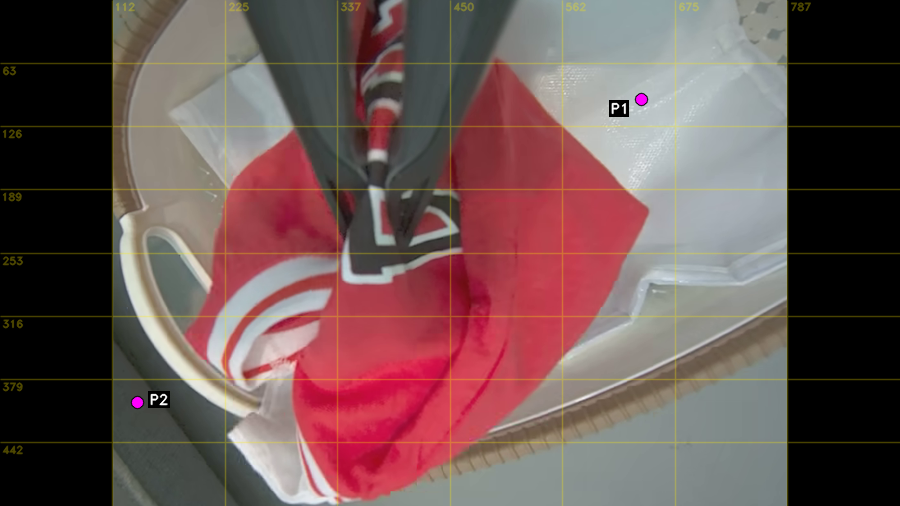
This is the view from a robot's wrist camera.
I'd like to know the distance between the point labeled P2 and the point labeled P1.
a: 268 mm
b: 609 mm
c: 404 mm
c: 404 mm
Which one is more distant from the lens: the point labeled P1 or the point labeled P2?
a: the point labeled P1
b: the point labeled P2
b: the point labeled P2
